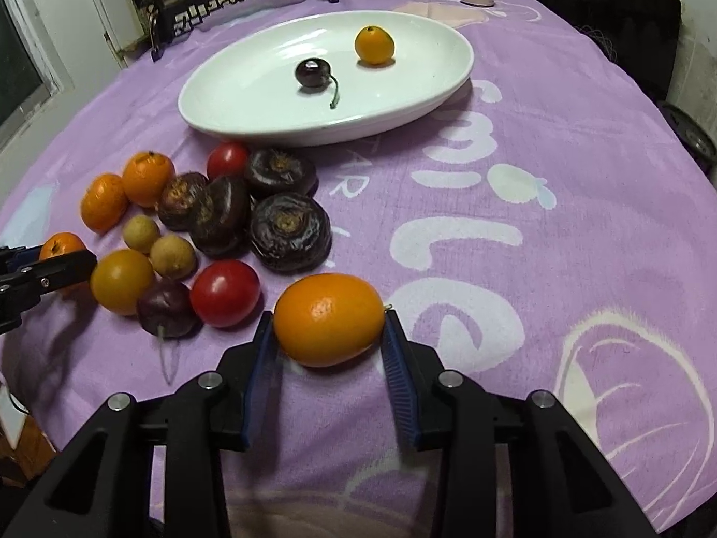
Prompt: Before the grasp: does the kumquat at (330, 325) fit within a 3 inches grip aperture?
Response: yes

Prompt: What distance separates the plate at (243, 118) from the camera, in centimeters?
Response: 24

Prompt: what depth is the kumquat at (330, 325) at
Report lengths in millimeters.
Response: 103

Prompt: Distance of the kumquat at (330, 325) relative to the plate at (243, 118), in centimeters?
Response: 20

